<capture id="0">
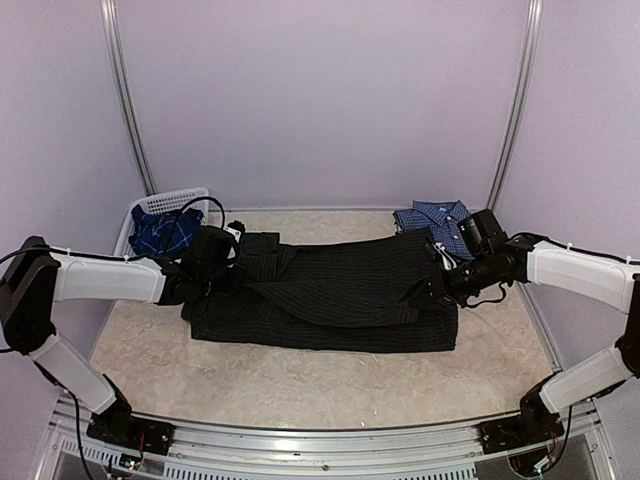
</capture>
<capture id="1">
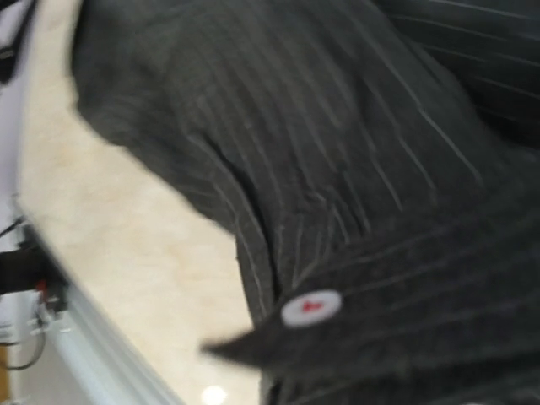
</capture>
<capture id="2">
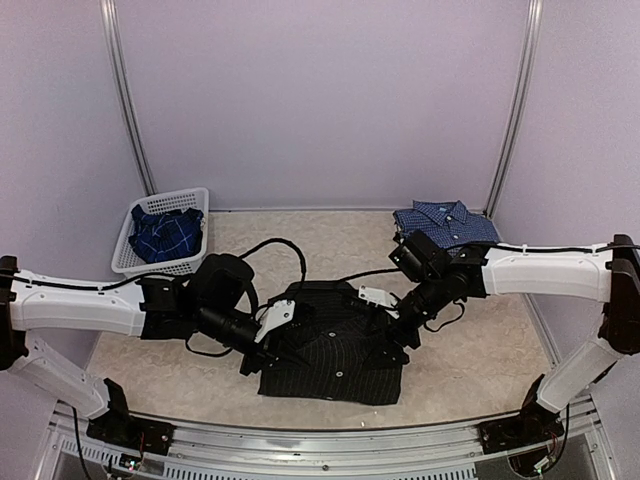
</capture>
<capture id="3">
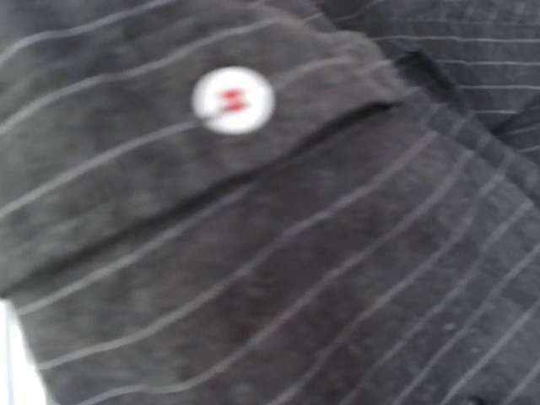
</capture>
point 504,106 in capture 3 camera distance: 177 mm
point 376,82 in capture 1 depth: 207 mm
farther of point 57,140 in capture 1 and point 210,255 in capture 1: point 57,140 in capture 1
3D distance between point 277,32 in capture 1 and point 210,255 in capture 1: 163 mm
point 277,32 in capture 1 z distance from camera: 251 mm
